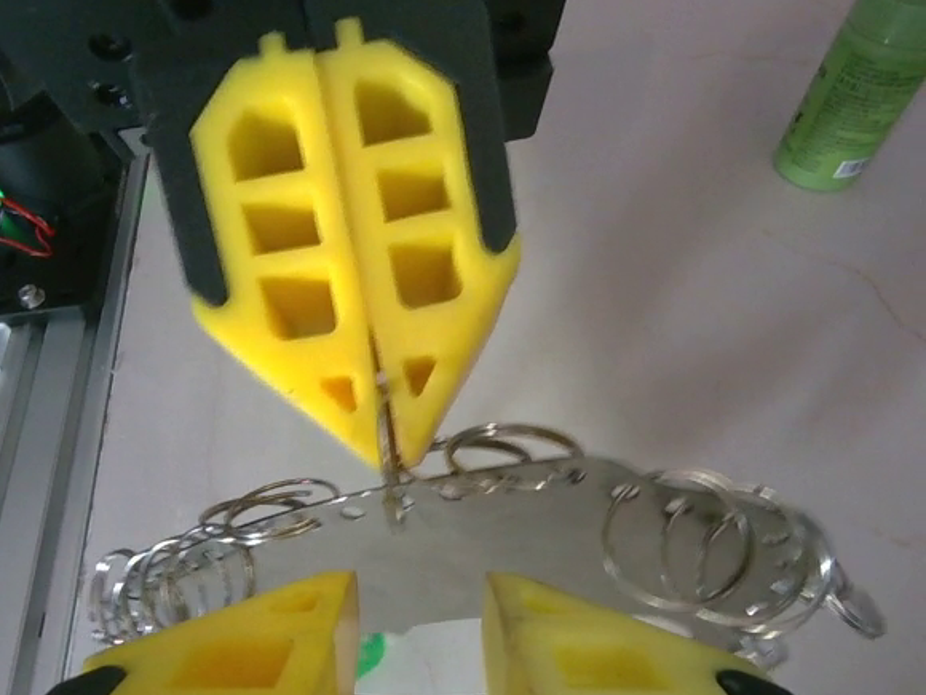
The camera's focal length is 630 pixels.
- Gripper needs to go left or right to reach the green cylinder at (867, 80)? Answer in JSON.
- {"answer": "right"}
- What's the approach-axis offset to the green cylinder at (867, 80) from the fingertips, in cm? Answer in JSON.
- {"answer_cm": 29.0}
